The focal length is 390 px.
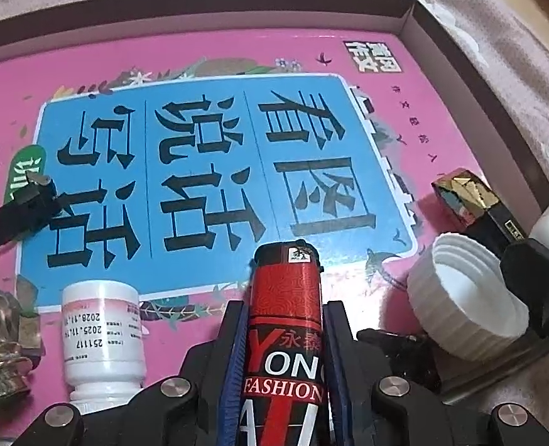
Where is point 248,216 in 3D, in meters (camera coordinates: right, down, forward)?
(-0.011, -0.003, 0.159)

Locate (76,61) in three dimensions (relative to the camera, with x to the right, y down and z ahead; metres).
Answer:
(-0.118, -0.094, 0.193)

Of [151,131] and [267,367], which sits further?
[151,131]

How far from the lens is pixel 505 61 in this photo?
0.28 m

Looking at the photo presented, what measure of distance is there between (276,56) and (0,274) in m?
0.18

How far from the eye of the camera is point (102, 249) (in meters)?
0.14

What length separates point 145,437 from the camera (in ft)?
0.21

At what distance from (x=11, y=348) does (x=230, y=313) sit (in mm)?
74

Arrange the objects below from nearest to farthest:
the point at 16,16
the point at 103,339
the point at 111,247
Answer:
the point at 103,339, the point at 111,247, the point at 16,16

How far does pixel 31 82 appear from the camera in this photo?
181mm

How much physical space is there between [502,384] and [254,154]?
15.7cm

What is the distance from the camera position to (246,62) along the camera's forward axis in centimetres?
20.7

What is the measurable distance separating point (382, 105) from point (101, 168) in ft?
0.49

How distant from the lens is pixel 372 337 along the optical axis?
12.8 centimetres

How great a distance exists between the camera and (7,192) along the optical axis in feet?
0.49

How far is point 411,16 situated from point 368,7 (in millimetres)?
33

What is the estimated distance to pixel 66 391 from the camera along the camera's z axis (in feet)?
0.38

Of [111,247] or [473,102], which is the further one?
[473,102]

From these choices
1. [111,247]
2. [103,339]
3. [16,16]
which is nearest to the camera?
[103,339]

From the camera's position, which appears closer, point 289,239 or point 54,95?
point 289,239

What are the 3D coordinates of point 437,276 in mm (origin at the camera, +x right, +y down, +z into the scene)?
(54, 18, 120)

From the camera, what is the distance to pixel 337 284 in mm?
149

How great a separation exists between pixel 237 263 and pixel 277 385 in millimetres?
58
